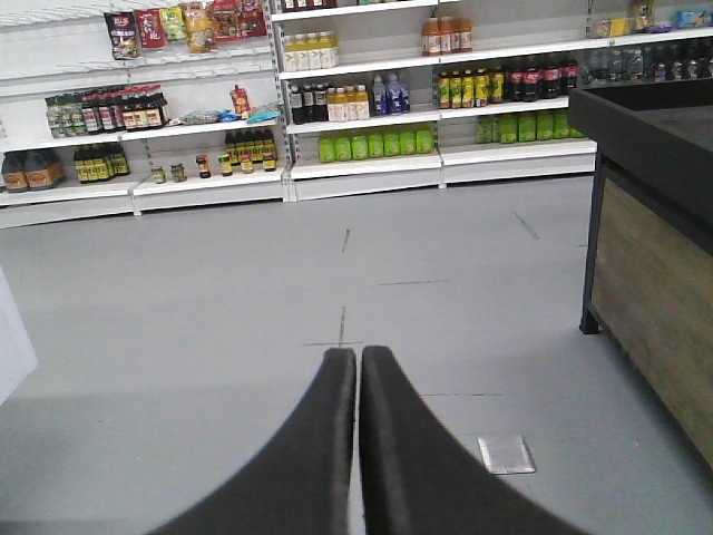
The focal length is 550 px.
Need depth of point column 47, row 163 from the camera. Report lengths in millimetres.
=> 3368 millimetres.
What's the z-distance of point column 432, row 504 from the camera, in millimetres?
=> 74 millimetres.
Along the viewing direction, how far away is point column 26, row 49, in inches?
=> 128.7 inches.
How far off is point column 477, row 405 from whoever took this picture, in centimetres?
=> 155.7 centimetres.
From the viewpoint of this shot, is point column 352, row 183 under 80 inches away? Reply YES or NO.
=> NO.
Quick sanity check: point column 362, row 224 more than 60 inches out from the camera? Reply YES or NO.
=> YES.
